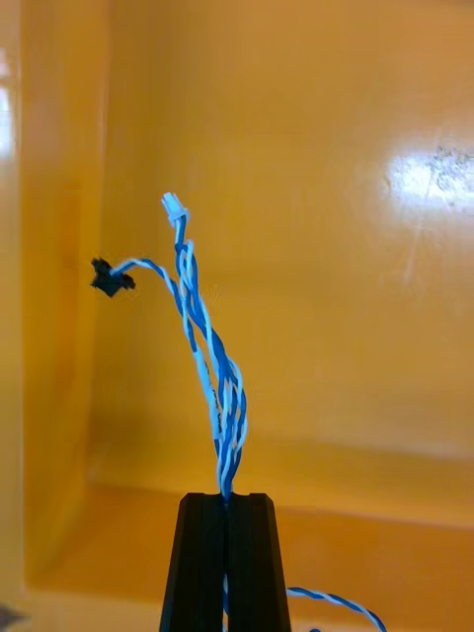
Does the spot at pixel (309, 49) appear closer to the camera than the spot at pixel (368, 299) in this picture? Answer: yep
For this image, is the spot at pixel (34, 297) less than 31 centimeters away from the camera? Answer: yep
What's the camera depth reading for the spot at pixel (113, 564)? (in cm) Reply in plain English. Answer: Its depth is about 18.5 centimeters.
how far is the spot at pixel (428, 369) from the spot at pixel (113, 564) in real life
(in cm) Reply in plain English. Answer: 18.8 centimeters or so.
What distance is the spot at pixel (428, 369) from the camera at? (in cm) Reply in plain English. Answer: It's roughly 20.9 centimeters from the lens.
